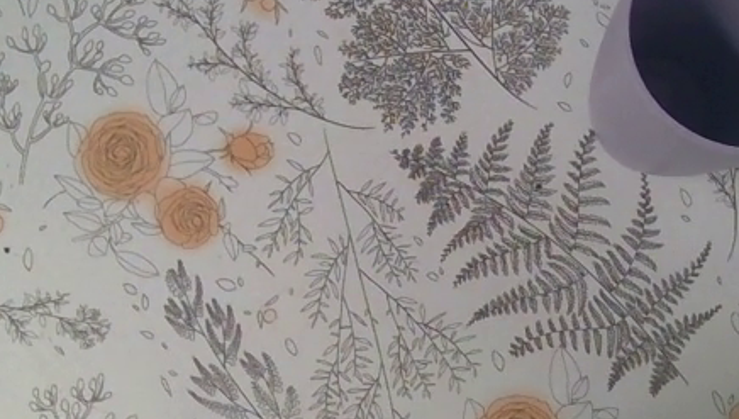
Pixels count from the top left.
### closest to cam between the lavender cup at x=736, y=36 and the spot at x=539, y=68?
the lavender cup at x=736, y=36

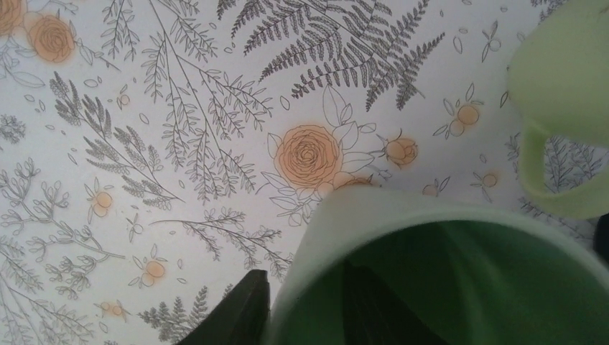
### closest to cam between the light green mug at x=567, y=72 and the spot at x=299, y=98?
the light green mug at x=567, y=72

